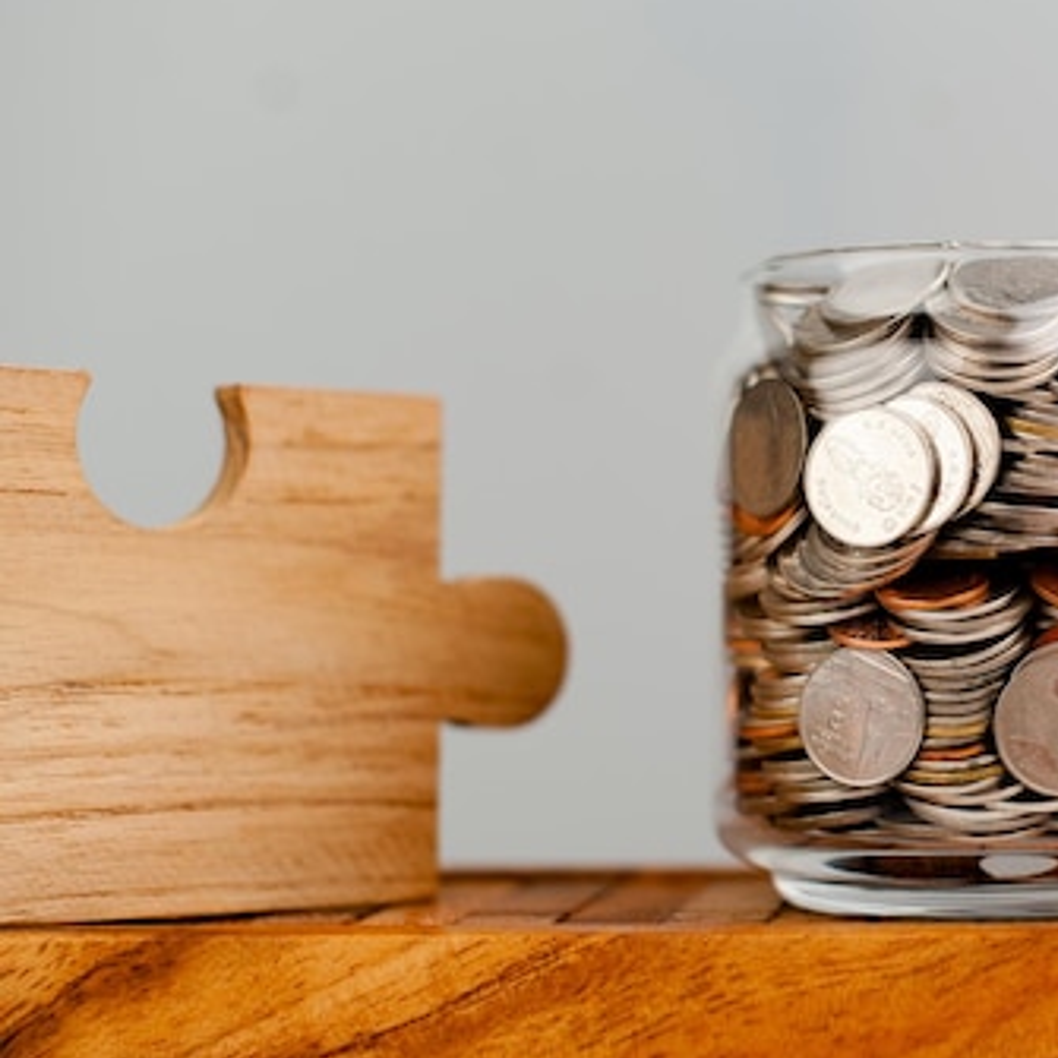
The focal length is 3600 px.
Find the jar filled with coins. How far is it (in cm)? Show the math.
Pixel: (999, 582)
Endpoints: (993, 247), (1012, 911)
Span in the image = √((1012 - 993)² + (911 - 247)²) = 664 px
True span ≈ 10.3 cm
Distance = focal length × true span / span in the image = 3600 × 10.3 / 664 = 55.8 cm
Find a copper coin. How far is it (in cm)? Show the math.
Pixel: (765, 450)
Endpoints: (762, 516), (772, 377)
Span in the image = √((772 - 762)² + (516 - 377)²) = 139 px
True span ≈ 2.2 cm
Distance = focal length × true span / span in the image = 3600 × 2.2 / 139 = 57.0 cm
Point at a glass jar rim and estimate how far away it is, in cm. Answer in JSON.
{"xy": [993, 244], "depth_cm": 57.1}
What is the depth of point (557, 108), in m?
0.778
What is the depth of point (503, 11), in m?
0.779
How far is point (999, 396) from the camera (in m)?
0.555
